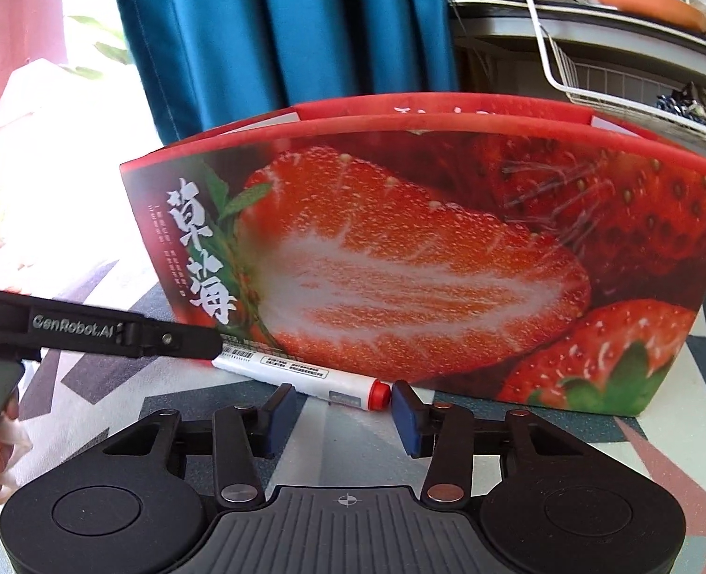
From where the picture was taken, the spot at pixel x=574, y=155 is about 0.09 m away.
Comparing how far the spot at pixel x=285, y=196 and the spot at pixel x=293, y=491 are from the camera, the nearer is the spot at pixel x=293, y=491.
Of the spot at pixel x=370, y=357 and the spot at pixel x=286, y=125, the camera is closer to the spot at pixel x=286, y=125.
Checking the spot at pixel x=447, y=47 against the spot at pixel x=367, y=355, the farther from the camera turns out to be the spot at pixel x=447, y=47.
